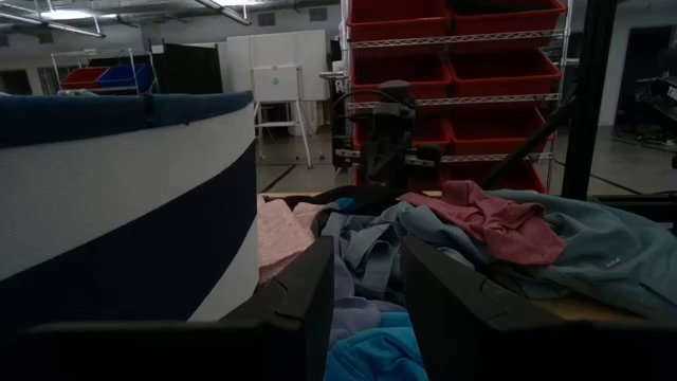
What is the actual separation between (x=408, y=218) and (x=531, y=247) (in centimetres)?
15.2

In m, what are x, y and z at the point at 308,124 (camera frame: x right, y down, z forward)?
(-0.589, -1.264, 6.239)

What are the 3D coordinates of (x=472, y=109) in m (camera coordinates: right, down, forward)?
(0.850, -0.544, 2.204)

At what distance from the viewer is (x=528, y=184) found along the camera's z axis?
7.189 ft

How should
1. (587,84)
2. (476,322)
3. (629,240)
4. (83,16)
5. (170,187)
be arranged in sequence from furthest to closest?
(83,16)
(587,84)
(629,240)
(170,187)
(476,322)

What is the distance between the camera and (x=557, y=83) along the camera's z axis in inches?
78.28

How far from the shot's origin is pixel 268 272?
334mm

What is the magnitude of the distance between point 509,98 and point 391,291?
79.07 inches

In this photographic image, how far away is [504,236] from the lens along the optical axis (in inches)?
16.63

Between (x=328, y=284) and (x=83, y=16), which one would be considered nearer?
(x=328, y=284)

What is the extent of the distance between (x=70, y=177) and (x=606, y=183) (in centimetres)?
457.2

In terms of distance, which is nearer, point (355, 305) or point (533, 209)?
point (355, 305)

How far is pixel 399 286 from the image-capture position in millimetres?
410

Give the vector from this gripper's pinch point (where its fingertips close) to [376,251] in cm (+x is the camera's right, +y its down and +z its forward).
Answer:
(3.4, 5.3, 32.2)

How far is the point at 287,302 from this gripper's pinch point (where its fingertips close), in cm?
5.0

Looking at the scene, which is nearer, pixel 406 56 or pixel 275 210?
pixel 275 210

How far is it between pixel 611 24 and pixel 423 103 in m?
1.490

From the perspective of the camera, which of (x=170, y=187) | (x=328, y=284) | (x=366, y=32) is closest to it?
(x=328, y=284)

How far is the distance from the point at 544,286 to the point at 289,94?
18.593 feet

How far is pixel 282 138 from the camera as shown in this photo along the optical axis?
6.222 meters

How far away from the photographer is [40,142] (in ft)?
0.273

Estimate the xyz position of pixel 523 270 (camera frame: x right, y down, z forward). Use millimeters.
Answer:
(230, 96, 428)

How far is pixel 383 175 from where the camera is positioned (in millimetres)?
547

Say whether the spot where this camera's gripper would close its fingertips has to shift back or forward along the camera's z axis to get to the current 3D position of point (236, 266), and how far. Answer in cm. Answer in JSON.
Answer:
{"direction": "forward", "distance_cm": 10.9}

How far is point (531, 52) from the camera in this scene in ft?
6.952

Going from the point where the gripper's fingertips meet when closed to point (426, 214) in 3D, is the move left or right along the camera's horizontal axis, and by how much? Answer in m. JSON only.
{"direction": "right", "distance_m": 0.104}
